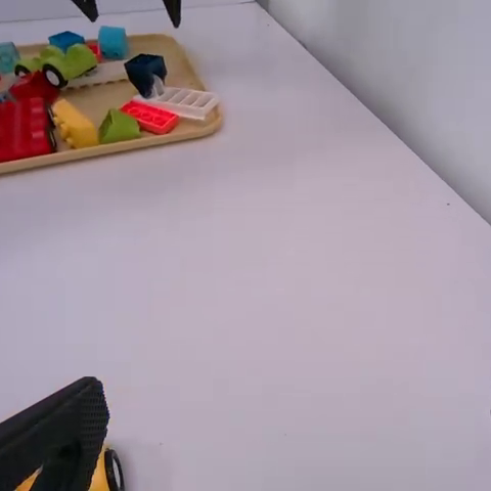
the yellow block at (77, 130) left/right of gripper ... left
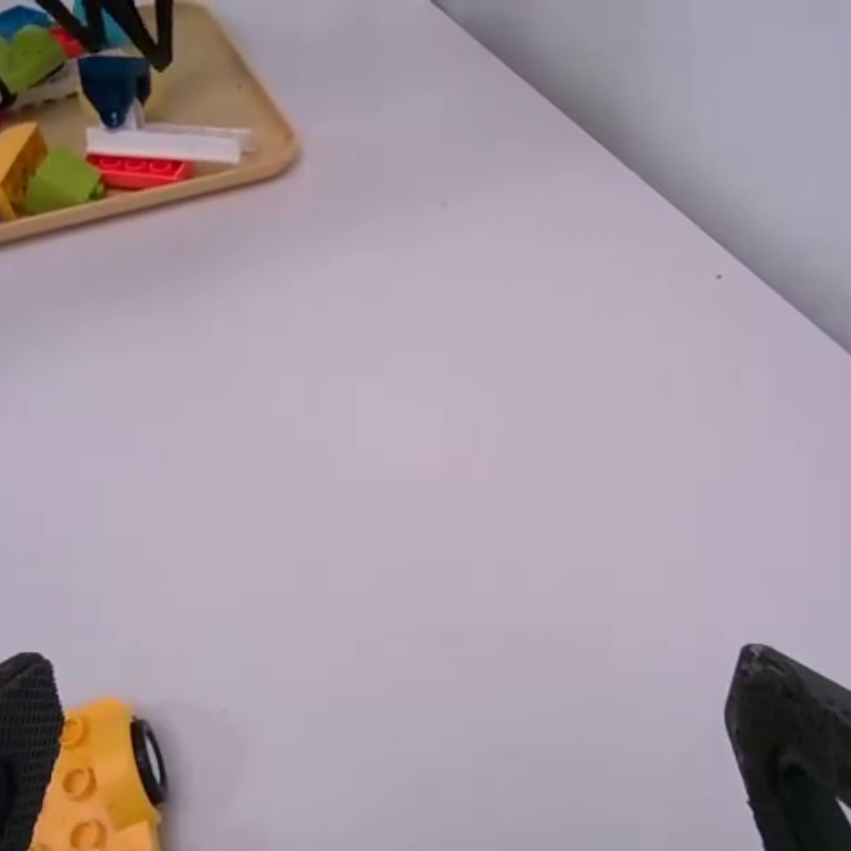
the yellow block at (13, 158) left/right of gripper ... left
